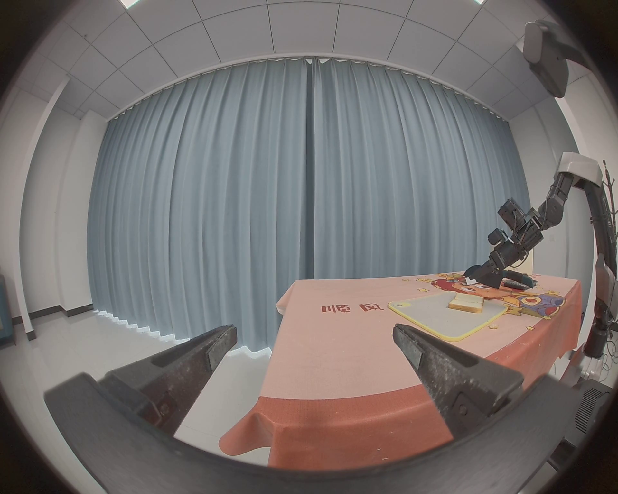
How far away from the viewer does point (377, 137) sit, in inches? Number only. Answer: 47.1
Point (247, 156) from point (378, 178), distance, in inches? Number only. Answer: 40.8
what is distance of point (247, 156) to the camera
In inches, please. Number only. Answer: 45.9
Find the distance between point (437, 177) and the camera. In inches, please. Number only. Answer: 46.4
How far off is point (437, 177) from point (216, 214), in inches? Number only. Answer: 73.2
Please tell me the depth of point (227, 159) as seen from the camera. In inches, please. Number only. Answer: 45.5
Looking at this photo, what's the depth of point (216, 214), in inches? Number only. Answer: 46.7
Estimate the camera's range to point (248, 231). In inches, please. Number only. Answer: 46.5
